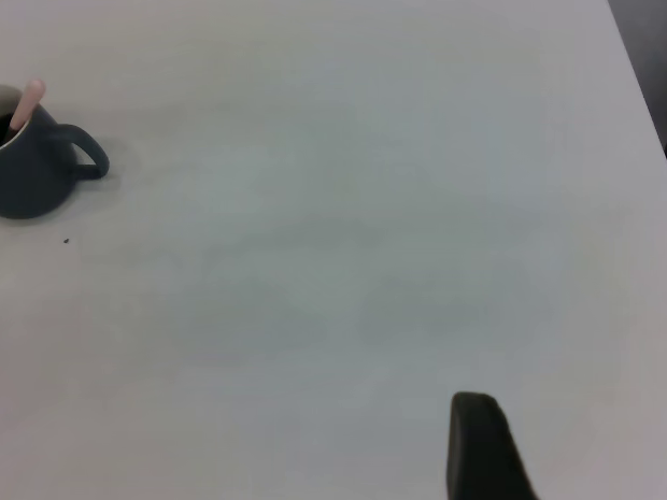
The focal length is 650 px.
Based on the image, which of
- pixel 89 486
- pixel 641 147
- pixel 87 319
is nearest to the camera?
pixel 89 486

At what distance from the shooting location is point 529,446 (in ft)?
1.50

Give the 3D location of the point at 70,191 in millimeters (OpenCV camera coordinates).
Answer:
(-231, -51, 579)

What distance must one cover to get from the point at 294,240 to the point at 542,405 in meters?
0.23

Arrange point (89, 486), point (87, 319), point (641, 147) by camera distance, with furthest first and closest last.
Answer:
point (641, 147)
point (87, 319)
point (89, 486)

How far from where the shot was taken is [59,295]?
1.738 ft

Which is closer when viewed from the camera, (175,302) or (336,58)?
(175,302)

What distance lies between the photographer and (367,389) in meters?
0.48

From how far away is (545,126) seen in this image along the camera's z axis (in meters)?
0.60

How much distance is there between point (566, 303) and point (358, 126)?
240mm

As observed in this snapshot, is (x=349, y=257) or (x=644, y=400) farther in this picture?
(x=349, y=257)

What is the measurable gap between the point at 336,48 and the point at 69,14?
0.937ft

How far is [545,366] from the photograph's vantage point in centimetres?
48.7

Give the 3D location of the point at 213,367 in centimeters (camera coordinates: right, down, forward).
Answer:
(-9.1, 8.9, 49.4)

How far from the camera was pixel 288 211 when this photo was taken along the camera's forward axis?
1.844ft

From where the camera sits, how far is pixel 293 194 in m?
0.57

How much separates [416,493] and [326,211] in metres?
0.24

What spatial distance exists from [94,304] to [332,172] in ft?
0.75

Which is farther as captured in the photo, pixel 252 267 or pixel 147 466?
pixel 252 267

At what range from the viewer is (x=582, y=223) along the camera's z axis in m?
0.55

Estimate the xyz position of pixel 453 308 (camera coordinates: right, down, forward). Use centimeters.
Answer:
(9.4, 4.5, 51.2)

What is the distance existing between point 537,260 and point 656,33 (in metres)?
0.77

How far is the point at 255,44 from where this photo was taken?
0.66m
